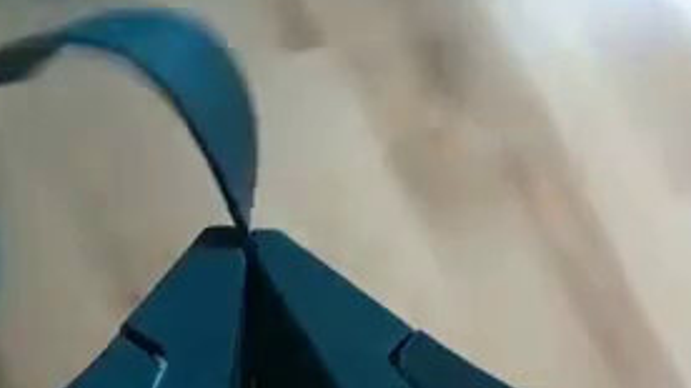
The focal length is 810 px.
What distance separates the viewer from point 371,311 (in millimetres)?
83

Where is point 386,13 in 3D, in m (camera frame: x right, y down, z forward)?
(0.012, -0.055, 0.253)

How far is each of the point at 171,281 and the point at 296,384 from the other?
0.055 ft

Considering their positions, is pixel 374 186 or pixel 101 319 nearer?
pixel 101 319

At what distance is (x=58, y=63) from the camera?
206mm

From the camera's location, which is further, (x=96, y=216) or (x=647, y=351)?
(x=647, y=351)

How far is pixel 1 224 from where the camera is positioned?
0.634 feet

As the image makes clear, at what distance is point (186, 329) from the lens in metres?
0.075

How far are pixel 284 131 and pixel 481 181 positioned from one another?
64mm

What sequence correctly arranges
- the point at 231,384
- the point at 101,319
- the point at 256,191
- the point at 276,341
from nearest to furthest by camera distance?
the point at 231,384 → the point at 276,341 → the point at 101,319 → the point at 256,191

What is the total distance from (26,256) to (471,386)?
0.502 feet

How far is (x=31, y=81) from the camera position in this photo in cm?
20.2

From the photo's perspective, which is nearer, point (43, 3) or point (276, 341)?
point (276, 341)

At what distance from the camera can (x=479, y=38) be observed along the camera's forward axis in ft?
0.873

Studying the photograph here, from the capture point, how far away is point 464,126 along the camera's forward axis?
0.845 feet

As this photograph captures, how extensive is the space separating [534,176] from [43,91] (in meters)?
0.150

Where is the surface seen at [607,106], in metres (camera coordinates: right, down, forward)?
(0.082, -0.029, 0.283)

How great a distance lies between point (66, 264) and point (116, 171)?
27 millimetres

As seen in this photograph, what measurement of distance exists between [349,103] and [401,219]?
36 mm

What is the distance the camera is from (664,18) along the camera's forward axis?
30.1 centimetres

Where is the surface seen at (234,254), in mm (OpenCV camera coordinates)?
(-13, 7, 95)

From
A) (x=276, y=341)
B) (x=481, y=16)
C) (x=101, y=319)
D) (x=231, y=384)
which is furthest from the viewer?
(x=481, y=16)

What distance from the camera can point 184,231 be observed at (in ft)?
0.702
